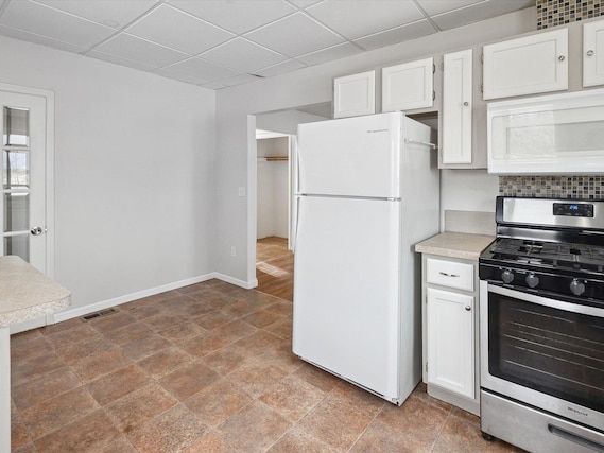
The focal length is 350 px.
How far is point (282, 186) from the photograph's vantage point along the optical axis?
26.3ft

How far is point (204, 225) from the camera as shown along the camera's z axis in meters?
4.51

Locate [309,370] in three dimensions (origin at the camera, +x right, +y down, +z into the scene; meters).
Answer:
(0.05, 1.02, 2.49)

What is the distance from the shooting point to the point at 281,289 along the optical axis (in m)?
4.32

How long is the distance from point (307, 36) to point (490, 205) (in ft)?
6.10

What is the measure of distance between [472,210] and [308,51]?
74.9 inches

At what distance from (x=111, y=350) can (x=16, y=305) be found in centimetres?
182

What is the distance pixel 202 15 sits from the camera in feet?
8.00

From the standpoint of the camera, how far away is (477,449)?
5.81 feet

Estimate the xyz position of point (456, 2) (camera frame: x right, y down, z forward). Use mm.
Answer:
(967, -1399, 2220)

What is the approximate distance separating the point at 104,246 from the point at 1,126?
1.32 metres

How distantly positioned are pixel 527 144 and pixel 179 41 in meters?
2.66

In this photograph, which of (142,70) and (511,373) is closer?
(511,373)

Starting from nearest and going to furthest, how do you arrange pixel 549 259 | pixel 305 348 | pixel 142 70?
1. pixel 549 259
2. pixel 305 348
3. pixel 142 70

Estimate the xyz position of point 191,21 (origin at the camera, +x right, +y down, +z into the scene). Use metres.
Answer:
(-0.80, -1.47, 2.54)

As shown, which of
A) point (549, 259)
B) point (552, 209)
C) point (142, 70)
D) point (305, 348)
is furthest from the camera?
point (142, 70)

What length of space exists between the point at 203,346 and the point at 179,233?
5.92 feet

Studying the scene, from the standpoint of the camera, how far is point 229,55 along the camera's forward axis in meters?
3.21

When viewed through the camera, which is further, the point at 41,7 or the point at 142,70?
the point at 142,70

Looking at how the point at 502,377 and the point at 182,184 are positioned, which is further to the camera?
the point at 182,184

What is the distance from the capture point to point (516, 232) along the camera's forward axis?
2190mm

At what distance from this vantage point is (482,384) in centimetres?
185

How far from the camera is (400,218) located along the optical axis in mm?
1985
